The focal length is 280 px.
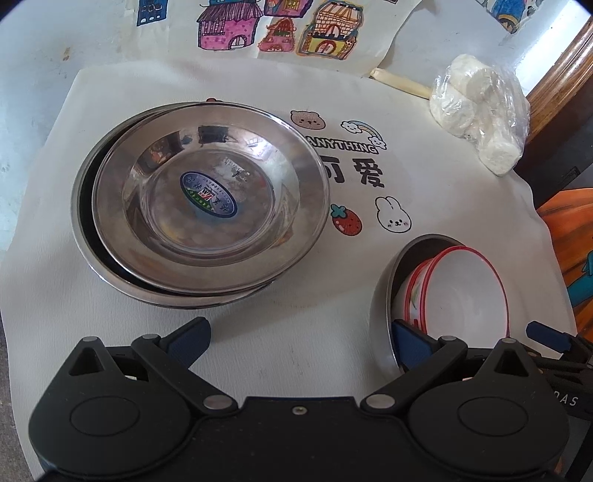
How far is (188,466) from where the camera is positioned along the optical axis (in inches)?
1.49

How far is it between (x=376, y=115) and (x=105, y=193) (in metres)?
0.327

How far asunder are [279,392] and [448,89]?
46.6cm

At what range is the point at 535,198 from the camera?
0.573m

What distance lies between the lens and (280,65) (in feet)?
1.023

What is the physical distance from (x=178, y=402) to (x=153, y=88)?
0.303 metres

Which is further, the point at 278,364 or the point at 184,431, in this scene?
the point at 278,364

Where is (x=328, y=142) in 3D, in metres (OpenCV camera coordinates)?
(0.029, -0.114, 0.263)

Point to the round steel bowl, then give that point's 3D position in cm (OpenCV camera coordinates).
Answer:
(381, 308), at (4.3, 2.7, 13.9)

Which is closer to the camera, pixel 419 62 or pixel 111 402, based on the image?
pixel 111 402

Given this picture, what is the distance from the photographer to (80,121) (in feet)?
0.604

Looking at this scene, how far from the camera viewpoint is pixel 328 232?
0.704ft

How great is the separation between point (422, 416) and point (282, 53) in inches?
16.21

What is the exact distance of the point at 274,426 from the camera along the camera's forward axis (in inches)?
2.05

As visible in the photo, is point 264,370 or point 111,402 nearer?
point 111,402

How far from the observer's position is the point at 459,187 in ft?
1.046

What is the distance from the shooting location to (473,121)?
14.06 inches

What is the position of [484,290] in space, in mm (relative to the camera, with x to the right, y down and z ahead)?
(124, 23, 155)
